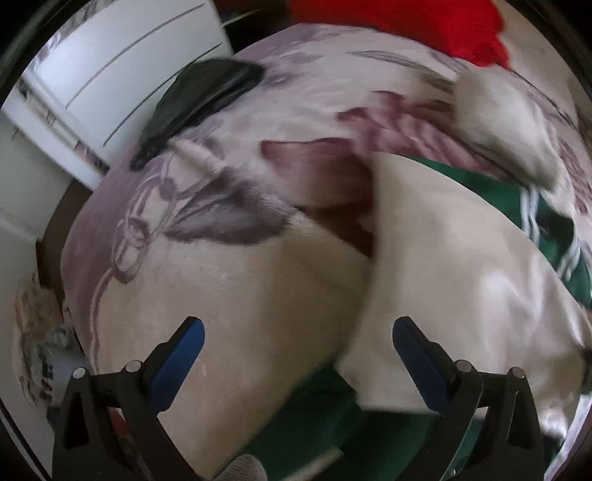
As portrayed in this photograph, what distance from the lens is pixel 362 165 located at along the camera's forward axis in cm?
25.4

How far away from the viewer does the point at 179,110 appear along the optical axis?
1.116 ft

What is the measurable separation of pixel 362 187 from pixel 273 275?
0.447 ft

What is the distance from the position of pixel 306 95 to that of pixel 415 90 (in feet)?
0.68

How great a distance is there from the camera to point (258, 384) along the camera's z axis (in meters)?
0.18

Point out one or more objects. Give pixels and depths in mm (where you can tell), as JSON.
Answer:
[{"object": "bedspread", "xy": [241, 289], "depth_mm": 219}, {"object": "cream fluffy garment", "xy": [507, 122]}, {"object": "cream sleeve", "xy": [462, 289]}, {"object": "white cabinet", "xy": [122, 74]}, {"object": "red garment", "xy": [425, 22]}]

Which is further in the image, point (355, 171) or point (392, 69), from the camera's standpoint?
point (392, 69)

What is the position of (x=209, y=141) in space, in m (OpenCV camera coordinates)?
(-0.148, -0.173, 0.319)

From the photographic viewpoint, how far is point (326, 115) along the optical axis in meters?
0.30

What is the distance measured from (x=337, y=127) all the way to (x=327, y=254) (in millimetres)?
187

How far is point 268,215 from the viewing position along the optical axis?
245 mm

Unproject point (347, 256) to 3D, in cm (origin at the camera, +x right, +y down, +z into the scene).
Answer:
(4.3, 0.7, 21.4)

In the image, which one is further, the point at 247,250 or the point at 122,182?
the point at 122,182

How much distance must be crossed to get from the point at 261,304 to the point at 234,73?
433 millimetres

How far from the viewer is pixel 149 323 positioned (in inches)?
8.56

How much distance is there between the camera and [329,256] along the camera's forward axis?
0.22 meters

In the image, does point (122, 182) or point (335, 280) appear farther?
point (122, 182)

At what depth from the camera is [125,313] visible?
0.23 m
